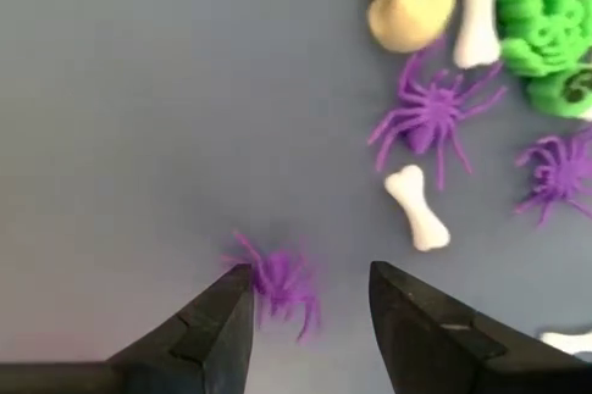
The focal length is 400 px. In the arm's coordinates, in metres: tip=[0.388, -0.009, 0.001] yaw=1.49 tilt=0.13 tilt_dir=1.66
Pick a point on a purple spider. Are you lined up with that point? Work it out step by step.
Purple spider: pixel (278, 281)
Where the gripper would land: (303, 278)
Error right in the picture ≈ -0.007 m
Error up in the picture ≈ 0.000 m
Picture right, in the arm's axes = (cos(yaw), sin(yaw)) = (cos(1.49), sin(1.49)) = (0.081, 0.997)
Picture up, in the arm's axes = (-sin(yaw), cos(yaw)) = (-0.997, 0.081)
Move = error right · picture right + error up · picture up = -0.007 · (0.081, 0.997) + 0.000 · (-0.997, 0.081) = (-0.001, -0.007) m
Goal = tip + move = (0.388, -0.009) + (-0.001, -0.007) = (0.387, -0.016) m
Distance to move = √((-0.001)² + (-0.007)²) = 0.007 m
Lined up (within 0.02 m)? 0.007 < 0.02, so yes
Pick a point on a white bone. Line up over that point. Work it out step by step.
White bone: pixel (416, 207)
Where the gripper would land: (303, 278)
Error right in the picture ≈ 0.028 m
Error up in the picture ≈ 0.022 m
Picture right, in the arm's axes = (cos(yaw), sin(yaw)) = (cos(1.49), sin(1.49)) = (0.081, 0.997)
Picture up, in the arm's axes = (-sin(yaw), cos(yaw)) = (-0.997, 0.081)
Move = error right · picture right + error up · picture up = 0.028 · (0.081, 0.997) + 0.022 · (-0.997, 0.081) = (-0.020, 0.030) m
Goal = tip + move = (0.388, -0.009) + (-0.020, 0.030) = (0.368, 0.021) m
Distance to move = √((-0.020)² + 0.030²) = 0.036 m
Lined up before the move (within 0.02 m)? 0.036 ≥ 0.02, so no
